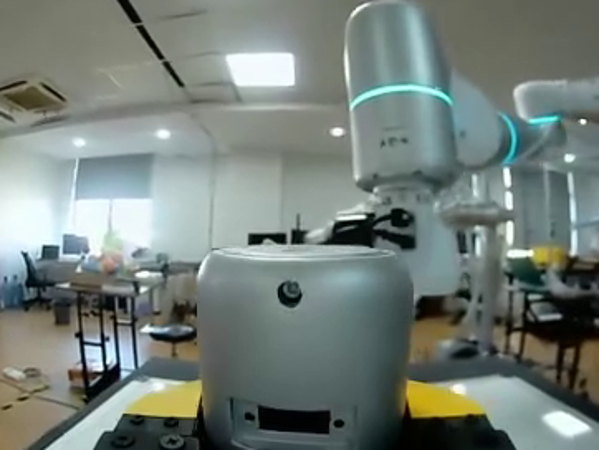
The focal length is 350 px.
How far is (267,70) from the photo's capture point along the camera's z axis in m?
3.046

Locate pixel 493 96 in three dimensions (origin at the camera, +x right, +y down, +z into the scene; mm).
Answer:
(2115, -1425, 3240)

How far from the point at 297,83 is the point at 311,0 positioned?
1.323 metres

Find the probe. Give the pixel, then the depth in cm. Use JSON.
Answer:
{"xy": [303, 404], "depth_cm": 6.5}

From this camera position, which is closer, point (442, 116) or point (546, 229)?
point (442, 116)

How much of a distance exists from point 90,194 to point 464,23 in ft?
17.106

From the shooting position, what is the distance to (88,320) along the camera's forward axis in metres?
3.773

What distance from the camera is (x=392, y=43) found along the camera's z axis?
275 mm

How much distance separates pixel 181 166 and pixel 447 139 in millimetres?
5071

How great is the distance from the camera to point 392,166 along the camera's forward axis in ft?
0.894

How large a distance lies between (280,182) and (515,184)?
3.542 m

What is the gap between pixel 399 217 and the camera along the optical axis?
0.840ft

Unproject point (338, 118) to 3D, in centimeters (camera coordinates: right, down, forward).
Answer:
(45.9, -128.1, 405.3)

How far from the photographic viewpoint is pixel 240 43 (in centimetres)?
262.9

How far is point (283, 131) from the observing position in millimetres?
4492

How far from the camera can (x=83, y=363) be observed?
1677mm

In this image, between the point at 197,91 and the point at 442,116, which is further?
the point at 197,91

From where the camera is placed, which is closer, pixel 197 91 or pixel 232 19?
pixel 232 19
